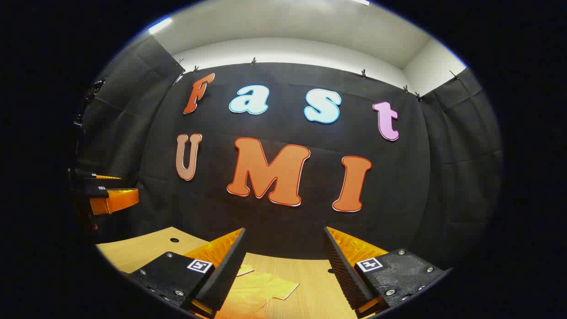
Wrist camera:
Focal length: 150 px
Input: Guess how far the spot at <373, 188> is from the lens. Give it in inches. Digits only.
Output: 25.0
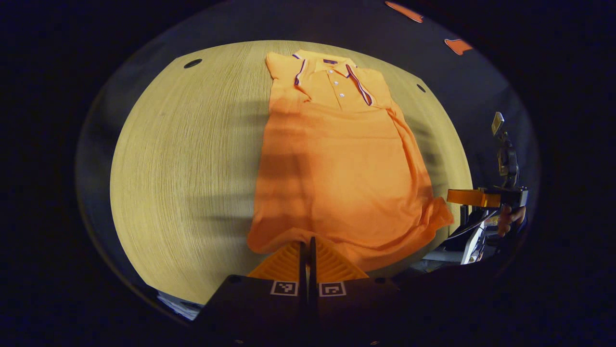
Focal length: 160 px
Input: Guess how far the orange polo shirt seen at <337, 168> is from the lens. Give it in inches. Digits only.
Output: 9.0
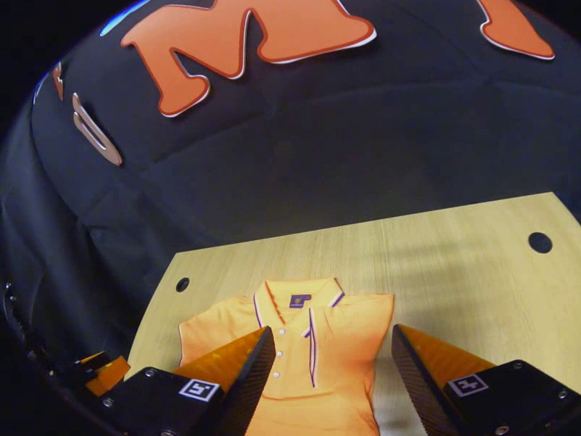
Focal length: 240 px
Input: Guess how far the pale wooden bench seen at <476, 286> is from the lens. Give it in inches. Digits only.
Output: 10.3
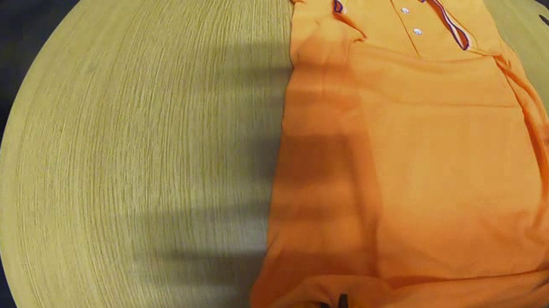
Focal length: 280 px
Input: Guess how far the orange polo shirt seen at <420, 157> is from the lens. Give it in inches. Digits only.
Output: 8.0
